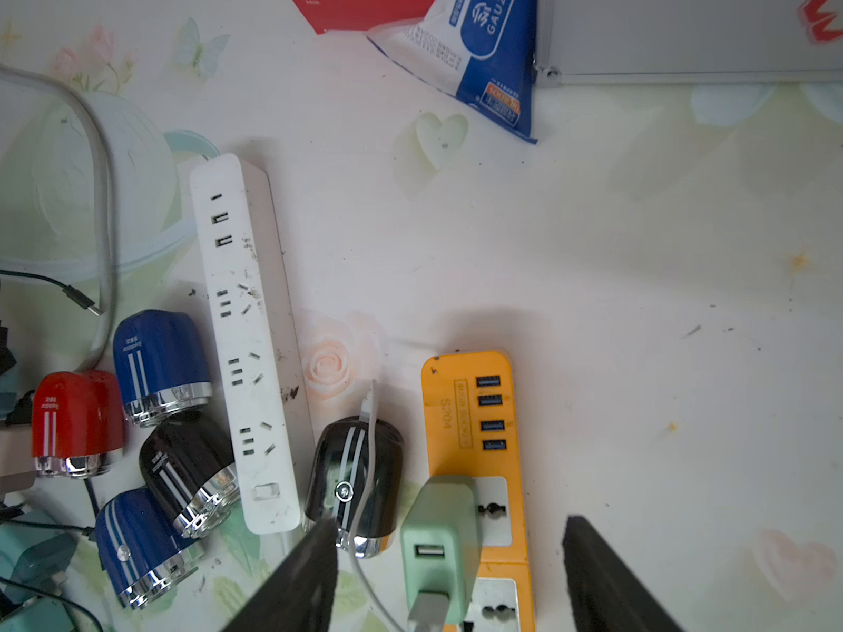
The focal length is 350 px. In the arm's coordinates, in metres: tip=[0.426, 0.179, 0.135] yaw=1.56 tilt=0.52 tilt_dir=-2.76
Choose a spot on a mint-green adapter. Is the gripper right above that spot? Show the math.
Mint-green adapter: pixel (441, 525)
Where the gripper would land: (491, 433)
Offset right in the picture ≈ -0.016 m
Offset up in the picture ≈ -0.024 m
Picture right, in the arm's axes = (cos(yaw), sin(yaw)) = (cos(1.56), sin(1.56)) = (0.011, 1.000)
Picture up, in the arm's axes = (-sin(yaw), cos(yaw)) = (-1.000, 0.011)
Move = offset right * picture right + offset up * picture up = -0.016 * (0.011, 1.000) + (-0.024) * (-1.000, 0.011) = (0.024, -0.016) m
New position = tip + move = (0.426, 0.179) + (0.024, -0.016) = (0.450, 0.163) m
Length of the move = sqrt(0.024^2 + (-0.016)^2) = 0.029 m
Lined up (within 0.02 m)? 0.029 >= 0.02, so no
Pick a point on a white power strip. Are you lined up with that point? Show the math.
White power strip: pixel (244, 339)
Where the gripper would land: (491, 433)
Offset right in the picture ≈ -0.158 m
Offset up in the picture ≈ 0.045 m
Picture right, in the arm's axes = (cos(yaw), sin(yaw)) = (cos(1.56), sin(1.56)) = (0.011, 1.000)
Picture up, in the arm's axes = (-sin(yaw), cos(yaw)) = (-1.000, 0.011)
Move = offset right * picture right + offset up * picture up = -0.158 * (0.011, 1.000) + 0.045 * (-1.000, 0.011) = (-0.047, -0.158) m
New position = tip + move = (0.426, 0.179) + (-0.047, -0.158) = (0.379, 0.021) m
Length of the move = sqrt((-0.047)^2 + (-0.158)^2) = 0.165 m
Lined up (within 0.02 m)? 0.165 >= 0.02, so no
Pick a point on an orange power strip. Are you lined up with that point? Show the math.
Orange power strip: pixel (462, 416)
Where the gripper would land: (491, 433)
Offset right in the picture ≈ -0.016 m
Offset up in the picture ≈ 0.008 m
Picture right, in the arm's axes = (cos(yaw), sin(yaw)) = (cos(1.56), sin(1.56)) = (0.011, 1.000)
Picture up, in the arm's axes = (-sin(yaw), cos(yaw)) = (-1.000, 0.011)
Move = offset right * picture right + offset up * picture up = -0.016 * (0.011, 1.000) + 0.008 * (-1.000, 0.011) = (-0.008, -0.016) m
New position = tip + move = (0.426, 0.179) + (-0.008, -0.016) = (0.418, 0.163) m
Length of the move = sqrt((-0.008)^2 + (-0.016)^2) = 0.018 m
Lined up (within 0.02 m)? 0.018 < 0.02, so yes
